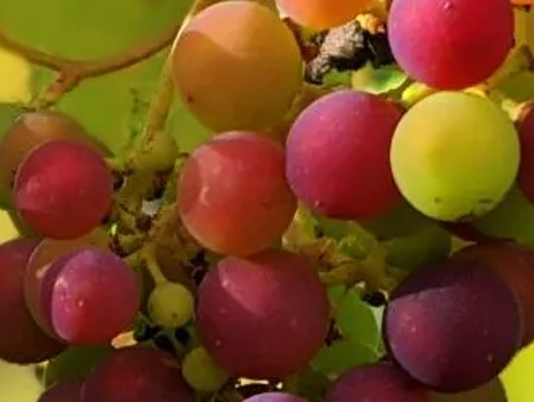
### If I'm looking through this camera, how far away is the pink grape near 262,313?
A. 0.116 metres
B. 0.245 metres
B

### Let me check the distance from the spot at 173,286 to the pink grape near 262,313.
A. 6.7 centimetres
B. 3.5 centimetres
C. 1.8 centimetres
C

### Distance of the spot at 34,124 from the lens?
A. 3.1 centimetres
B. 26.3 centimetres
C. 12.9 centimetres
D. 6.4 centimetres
B

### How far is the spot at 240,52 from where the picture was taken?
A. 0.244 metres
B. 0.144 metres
A

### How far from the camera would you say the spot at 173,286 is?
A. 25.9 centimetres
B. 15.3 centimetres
A

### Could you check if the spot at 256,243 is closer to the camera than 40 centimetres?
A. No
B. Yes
B

